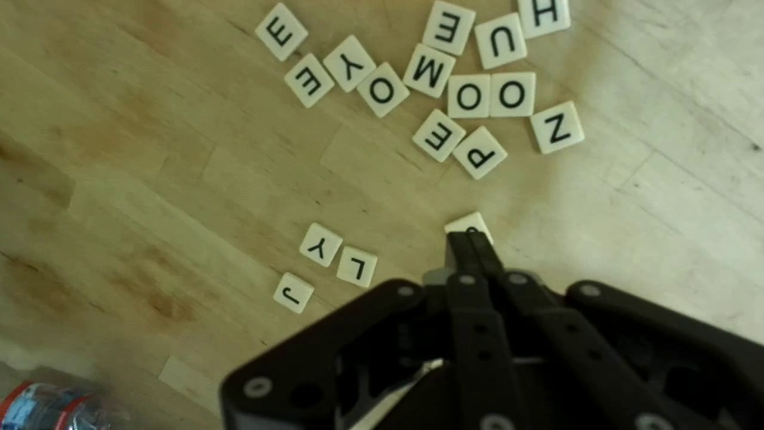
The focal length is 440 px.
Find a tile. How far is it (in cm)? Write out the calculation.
Pixel: (555, 123)
Opposite edges: (550, 108), (564, 147)
Size in pixels = sqrt((564 - 550)^2 + (147 - 108)^2) = 41 px
True size: about 1.9 cm
Depth = focal length * true size / size in pixels = 440 * 1.9 / 41 = 20.4 cm
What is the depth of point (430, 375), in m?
0.093
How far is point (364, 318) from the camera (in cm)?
10.8
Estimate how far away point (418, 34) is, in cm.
19.7
